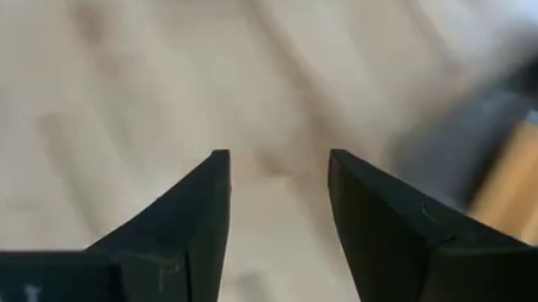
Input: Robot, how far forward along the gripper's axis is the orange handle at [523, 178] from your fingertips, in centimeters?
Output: Along the tool axis, the orange handle at [523, 178] sits beyond the tool tip by 11.0 centimeters.
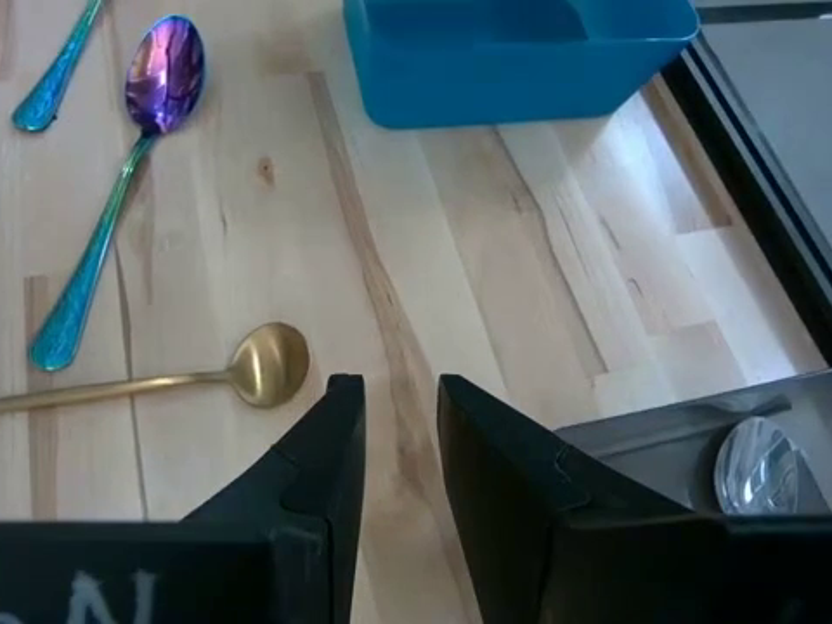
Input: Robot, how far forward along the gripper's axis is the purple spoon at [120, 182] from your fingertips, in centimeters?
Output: Along the tool axis, the purple spoon at [120, 182] sits beyond the tool tip by 20.5 centimeters.
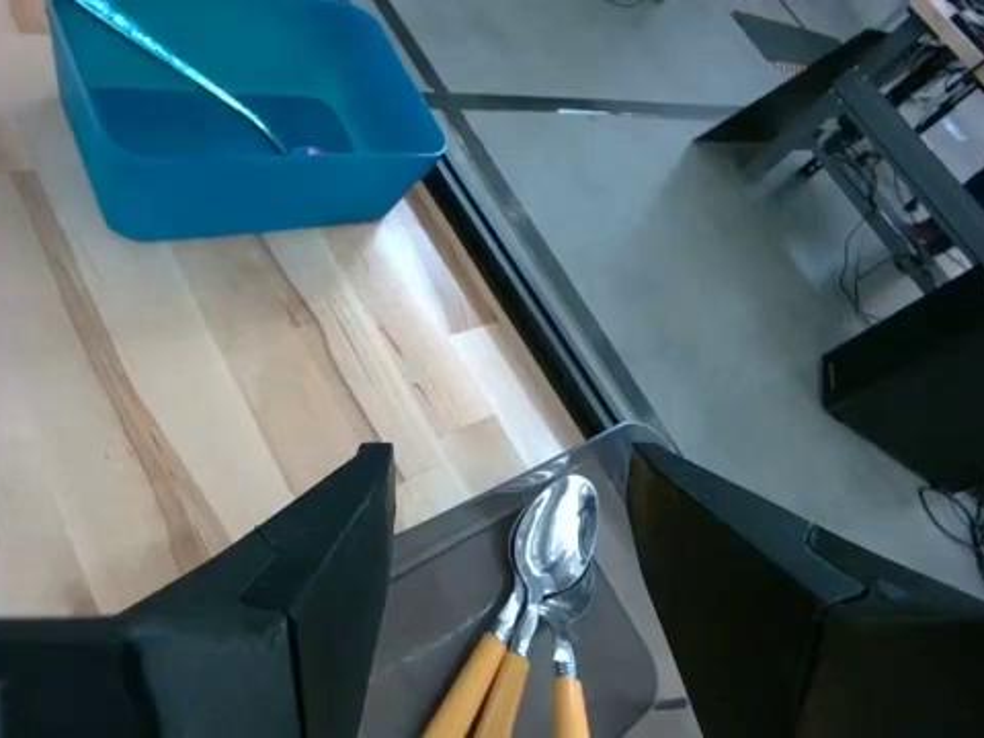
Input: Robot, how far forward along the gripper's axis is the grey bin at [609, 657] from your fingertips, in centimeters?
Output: Along the tool axis, the grey bin at [609, 657] sits beyond the tool tip by 16.9 centimeters.
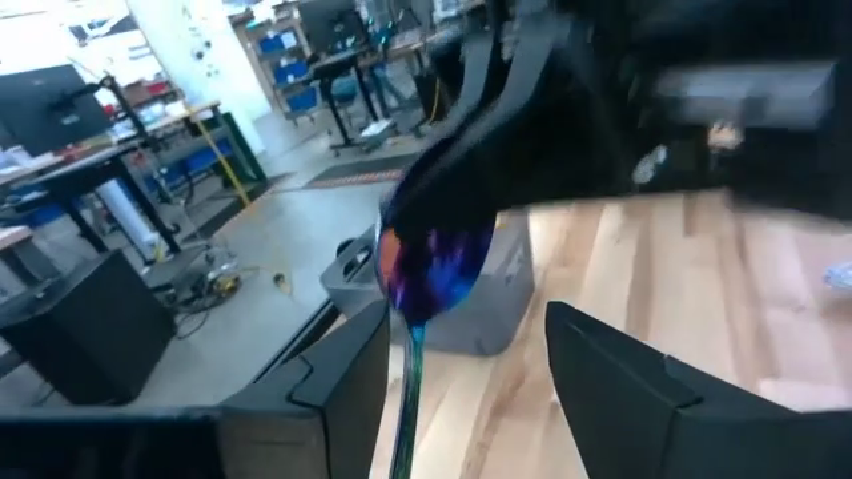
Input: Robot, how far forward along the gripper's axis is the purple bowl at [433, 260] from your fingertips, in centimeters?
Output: Along the tool axis, the purple bowl at [433, 260] sits beyond the tool tip by 4.3 centimeters.
